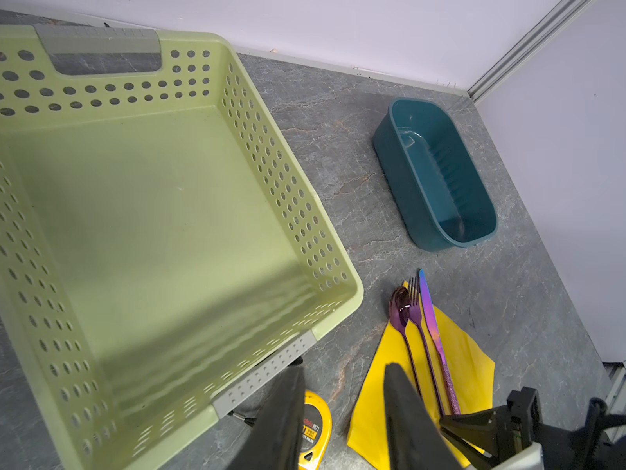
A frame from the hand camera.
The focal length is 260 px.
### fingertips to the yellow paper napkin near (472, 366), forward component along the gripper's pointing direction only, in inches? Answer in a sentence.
Along the tool axis, the yellow paper napkin near (472, 366) sits beyond the tool tip by 7.9 inches.

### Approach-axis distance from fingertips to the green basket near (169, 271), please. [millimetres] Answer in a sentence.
To be level with the green basket near (169, 271), the gripper must still advance 149 millimetres.

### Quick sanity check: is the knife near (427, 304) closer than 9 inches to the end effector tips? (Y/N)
N.

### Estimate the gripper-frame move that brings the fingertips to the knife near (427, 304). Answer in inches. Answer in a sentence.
Using the gripper's own axes, the move from the fingertips to the knife near (427, 304) is 5.2 inches to the right, 6.8 inches down and 9.3 inches forward.

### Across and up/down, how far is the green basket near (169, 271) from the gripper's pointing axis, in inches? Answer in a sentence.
Aligning the claw with the green basket near (169, 271) in the gripper's own frame takes 6.3 inches to the left and 2.2 inches down.

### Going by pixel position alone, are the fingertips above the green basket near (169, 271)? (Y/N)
N.

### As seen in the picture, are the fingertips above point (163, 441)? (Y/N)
Y.

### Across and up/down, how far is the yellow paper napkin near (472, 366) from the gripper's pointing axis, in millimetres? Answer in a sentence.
To center the yellow paper napkin near (472, 366) on the tool axis, the gripper moves 199 millimetres to the right and 253 millimetres down.

